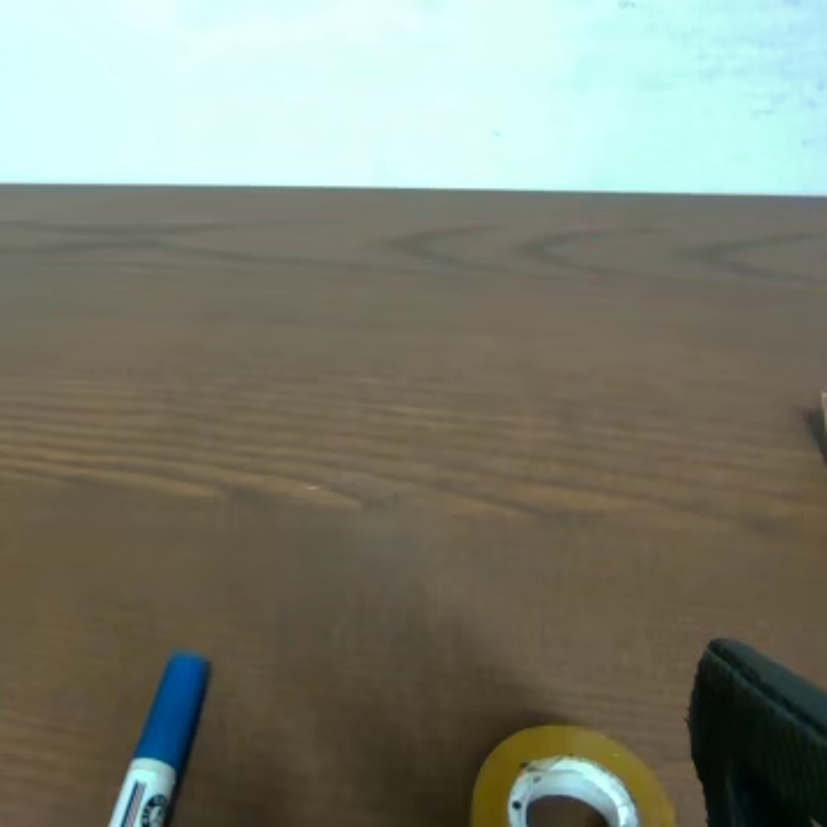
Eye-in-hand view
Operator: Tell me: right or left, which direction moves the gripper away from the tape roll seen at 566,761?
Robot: left
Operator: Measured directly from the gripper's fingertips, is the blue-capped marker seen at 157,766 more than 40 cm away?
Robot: no
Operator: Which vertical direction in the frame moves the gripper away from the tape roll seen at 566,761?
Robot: up
